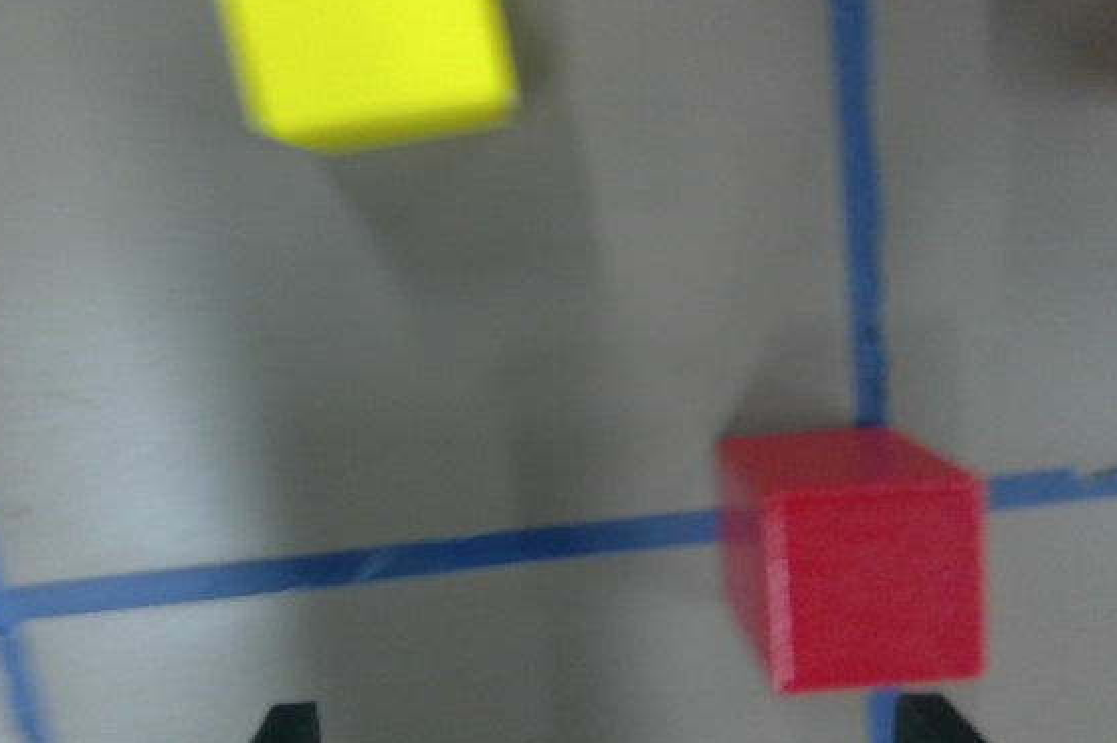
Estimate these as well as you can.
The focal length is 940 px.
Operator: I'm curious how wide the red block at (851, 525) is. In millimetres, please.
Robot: 60 mm.
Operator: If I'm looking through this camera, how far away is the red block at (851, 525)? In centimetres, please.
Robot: 20 cm.
